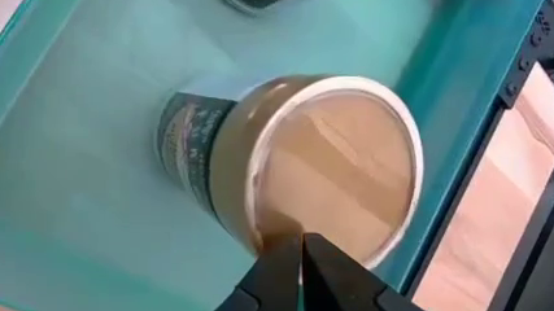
Checking: how far is the teal tray @ [9, 175] from my camera right now in centimetres? Roughly is fine.
roughly 17 cm
closer one? the point at [152, 93] / the tan jar @ [293, 169]
the tan jar @ [293, 169]
Can you tell how much farther the camera is from the point at [328, 48] than from the point at [306, 127] in centimetres? Roughly is fine.
roughly 13 cm
Check whether the distance from the camera to the point at [35, 143] exceeds 7 cm. Answer yes or no.
yes
How far is the point at [339, 105] from where the picture was taken in centimetres? Roughly is fine.
roughly 11 cm
distance from camera to the point at [504, 44] in centimetres? Roughly is fine.
roughly 23 cm
Let me know the depth of the point at [101, 232]. (Unit: centimetres) Roughly is fine.
roughly 19 cm
From the tan jar @ [293, 169], how far is the teal tray @ [9, 175] in centimetres? Roughly is fine.
roughly 13 cm
